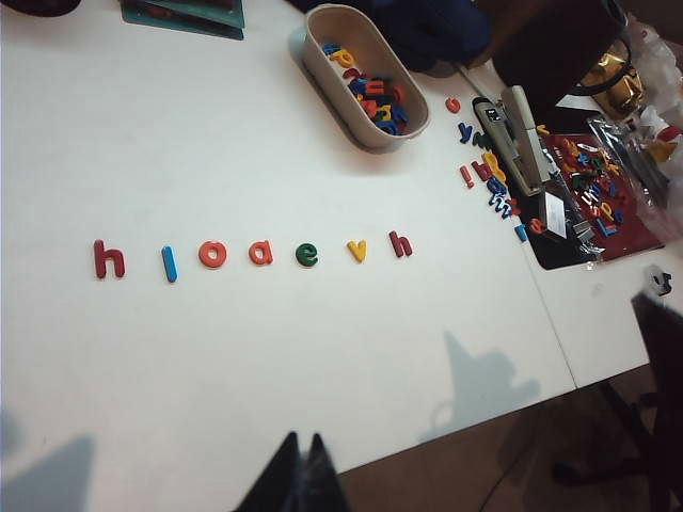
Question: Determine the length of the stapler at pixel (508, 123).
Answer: Approximately 14.7cm

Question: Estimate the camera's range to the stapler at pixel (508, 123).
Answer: Approximately 73.6cm

